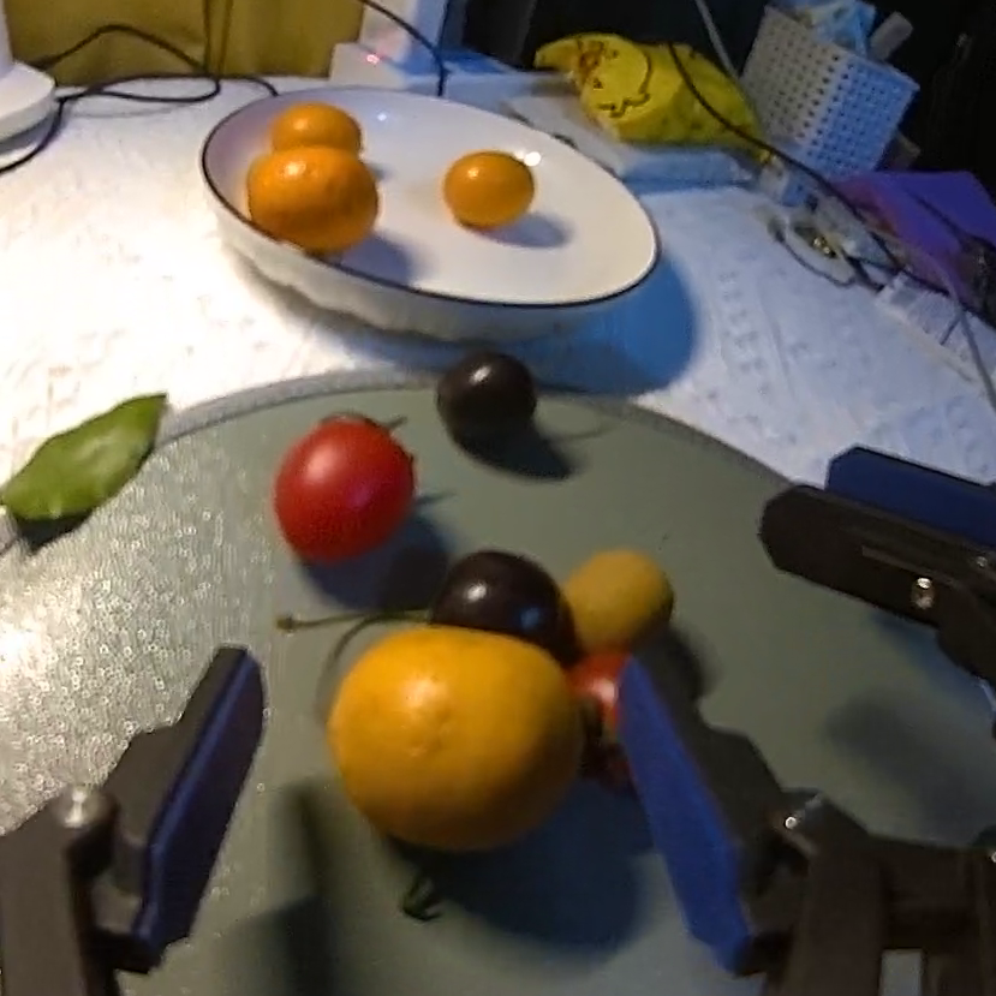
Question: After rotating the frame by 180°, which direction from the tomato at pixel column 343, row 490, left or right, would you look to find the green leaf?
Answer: right

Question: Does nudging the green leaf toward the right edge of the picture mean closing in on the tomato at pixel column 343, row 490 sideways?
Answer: yes

